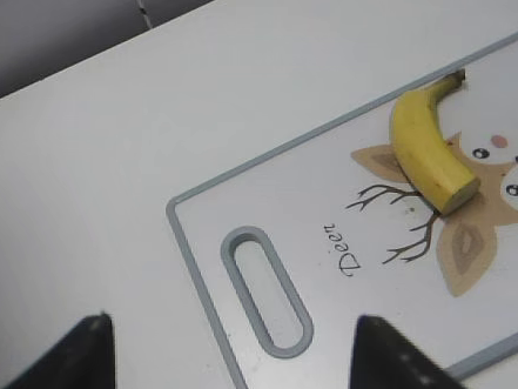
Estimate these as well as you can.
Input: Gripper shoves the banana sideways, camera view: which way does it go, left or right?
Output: right
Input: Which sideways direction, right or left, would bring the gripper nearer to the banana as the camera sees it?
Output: right
